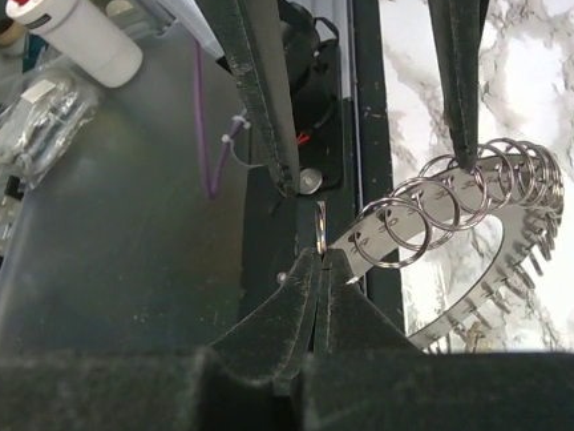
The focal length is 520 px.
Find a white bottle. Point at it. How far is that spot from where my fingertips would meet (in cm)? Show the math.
Where the fingertips would meet: pixel (324, 259), depth ≈ 14.9 cm
White bottle: pixel (48, 4), depth ≈ 63.1 cm
Forward = object depth − fingertip depth = 63.1 − 14.9 = 48.2 cm
Right of the fingertips ≈ -35.8 cm
Down from the fingertips ≈ -24.6 cm
Distance = √(forward² + right² + down²) = √(48.2² + (-35.8)² + (-24.6)²) = 64.9 cm
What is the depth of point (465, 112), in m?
0.133
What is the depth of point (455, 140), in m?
0.139
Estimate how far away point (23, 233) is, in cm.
69.9
